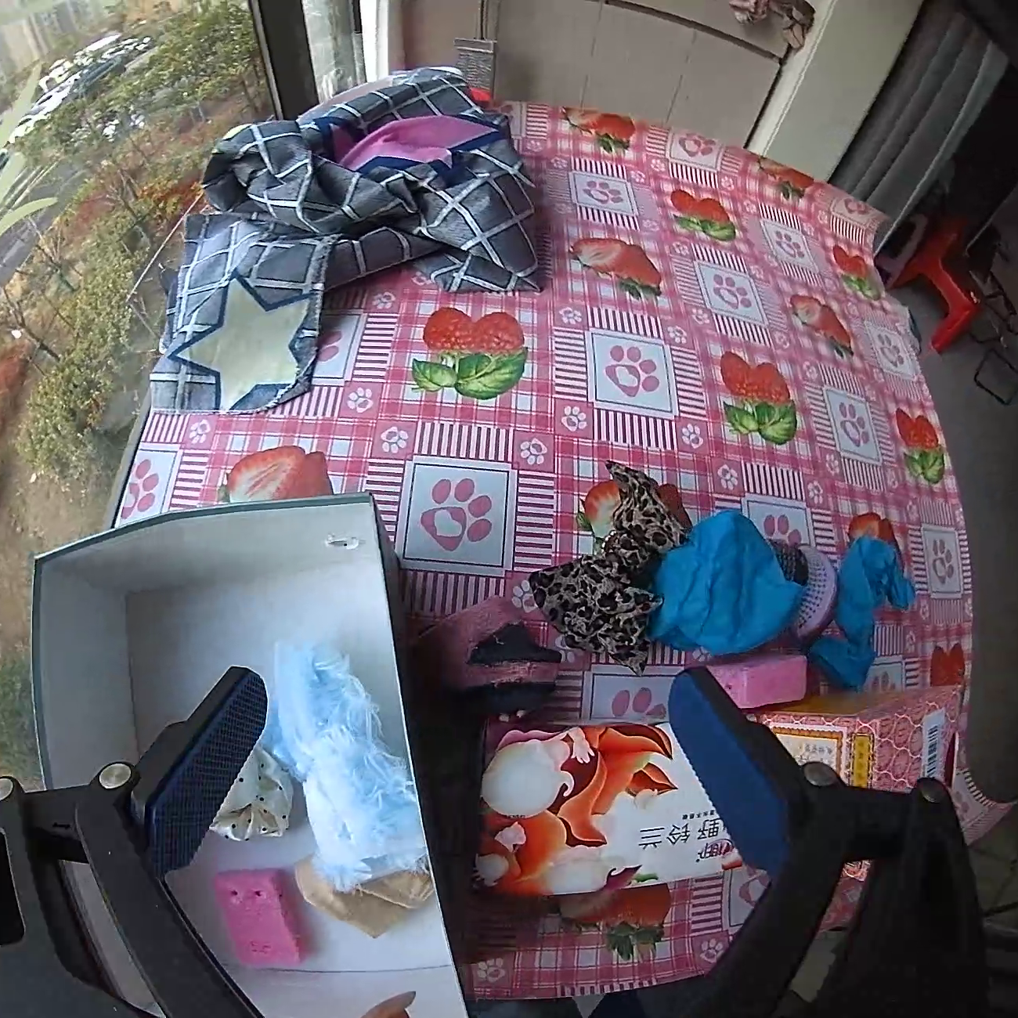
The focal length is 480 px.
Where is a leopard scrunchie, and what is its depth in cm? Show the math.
Location: (604, 580)
Edge pixels: (577, 649), (643, 471)
Span in the image = sqrt((643 - 577)^2 + (649 - 471)^2) = 190 px
Actual span ≈ 10.7 cm
Depth = focal length * actual span / span in the image = 480 * 10.7 / 190 = 27.0 cm
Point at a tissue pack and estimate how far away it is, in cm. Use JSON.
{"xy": [581, 807], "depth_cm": 19.7}
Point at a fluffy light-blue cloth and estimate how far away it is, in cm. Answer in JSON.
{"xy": [346, 752], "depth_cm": 21.1}
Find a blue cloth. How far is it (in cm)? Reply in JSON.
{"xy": [722, 588], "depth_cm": 23.0}
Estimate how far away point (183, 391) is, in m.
0.31
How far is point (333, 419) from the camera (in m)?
0.32
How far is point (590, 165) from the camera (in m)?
0.42
